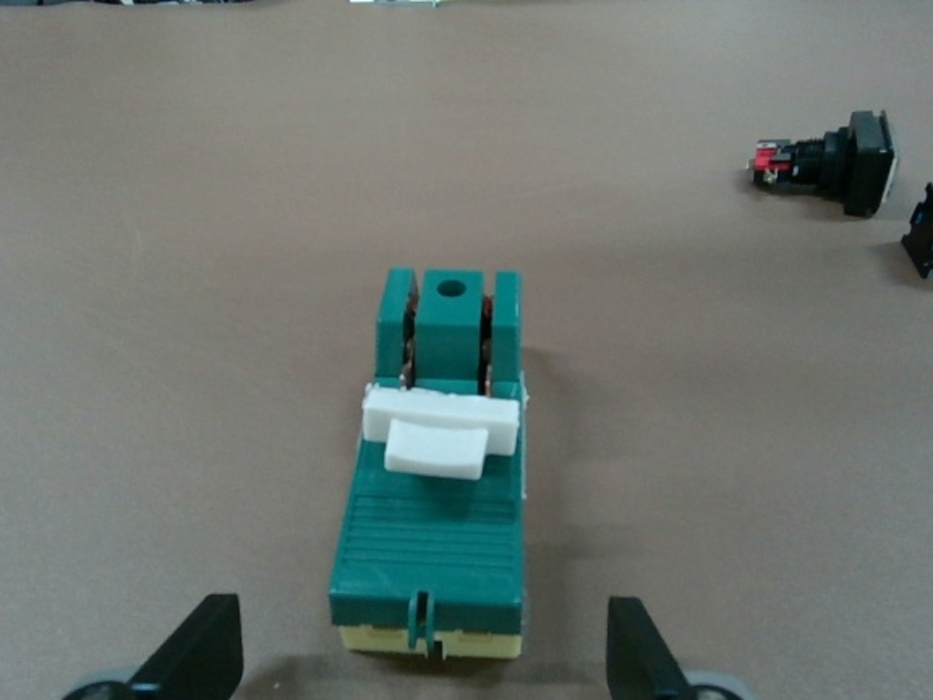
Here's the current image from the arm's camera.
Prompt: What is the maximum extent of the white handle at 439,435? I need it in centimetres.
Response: Roughly 2.3 cm.

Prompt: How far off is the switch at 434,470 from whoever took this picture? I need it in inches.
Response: Roughly 5.6 in.

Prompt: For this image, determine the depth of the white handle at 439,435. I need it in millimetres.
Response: Roughly 148 mm.

